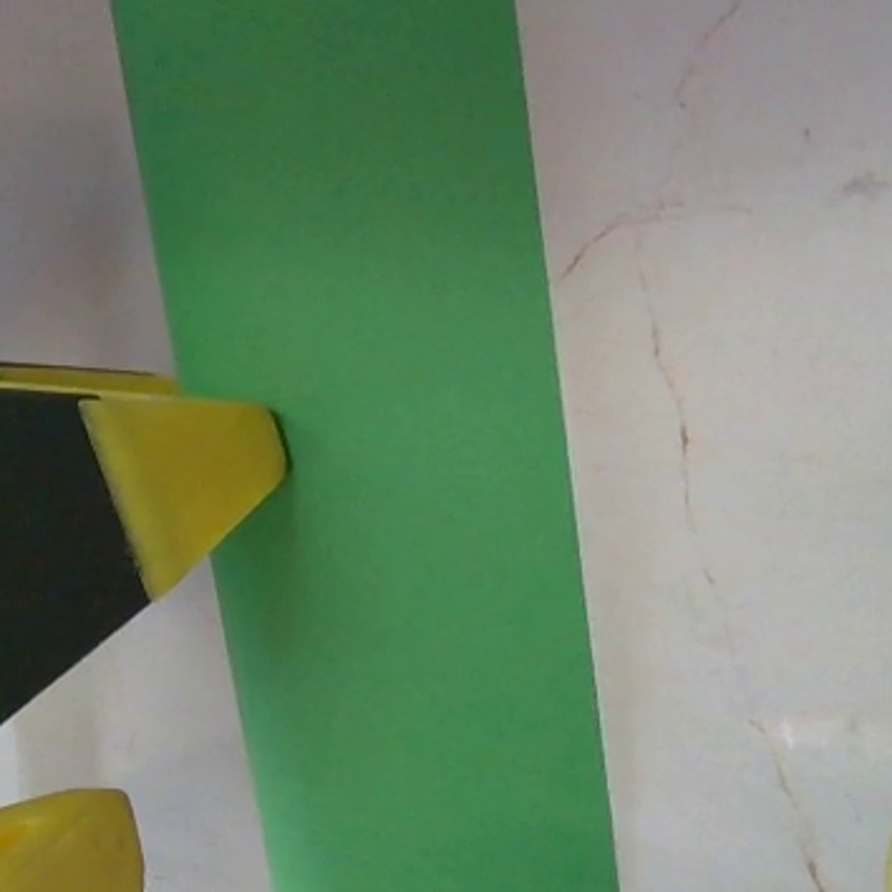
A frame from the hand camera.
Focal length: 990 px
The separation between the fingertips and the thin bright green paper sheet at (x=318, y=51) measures 0.16 m.
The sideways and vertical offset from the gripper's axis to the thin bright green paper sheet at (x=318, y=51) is 0.04 m left and 0.06 m up.
